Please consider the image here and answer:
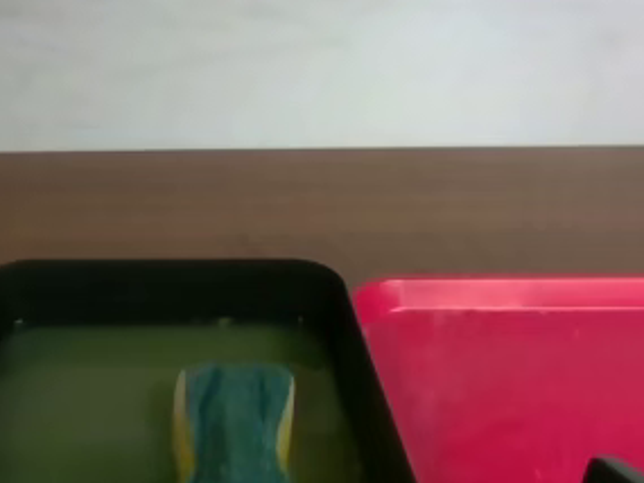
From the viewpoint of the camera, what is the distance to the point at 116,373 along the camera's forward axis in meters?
0.358

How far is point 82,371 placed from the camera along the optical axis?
1.168 feet

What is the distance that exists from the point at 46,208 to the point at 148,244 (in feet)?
0.300

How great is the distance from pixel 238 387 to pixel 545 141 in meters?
0.474

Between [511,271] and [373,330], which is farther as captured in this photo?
[511,271]

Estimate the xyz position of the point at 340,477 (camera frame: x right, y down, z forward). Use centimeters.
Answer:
(0.7, 10.1, 31.8)

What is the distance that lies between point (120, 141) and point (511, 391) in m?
0.383

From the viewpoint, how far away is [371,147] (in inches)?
26.02

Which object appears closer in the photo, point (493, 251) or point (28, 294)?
point (28, 294)

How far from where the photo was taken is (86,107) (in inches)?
23.17

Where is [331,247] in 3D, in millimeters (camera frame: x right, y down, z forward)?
(4, 4, 500)

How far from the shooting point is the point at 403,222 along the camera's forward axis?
1.773ft

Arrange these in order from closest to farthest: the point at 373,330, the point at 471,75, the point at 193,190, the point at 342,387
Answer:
the point at 342,387
the point at 373,330
the point at 193,190
the point at 471,75

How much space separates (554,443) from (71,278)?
0.824ft

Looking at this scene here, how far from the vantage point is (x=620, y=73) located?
0.683 meters

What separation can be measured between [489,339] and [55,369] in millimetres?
234

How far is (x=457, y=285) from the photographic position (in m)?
0.446

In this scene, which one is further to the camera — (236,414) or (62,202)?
(62,202)

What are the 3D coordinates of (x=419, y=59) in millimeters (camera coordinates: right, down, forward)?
(79, -153, 634)

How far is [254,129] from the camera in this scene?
63.2cm

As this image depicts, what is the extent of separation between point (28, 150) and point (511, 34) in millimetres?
419

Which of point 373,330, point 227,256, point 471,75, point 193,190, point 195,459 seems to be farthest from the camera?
point 471,75

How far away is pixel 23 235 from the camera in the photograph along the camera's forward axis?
47.1 centimetres
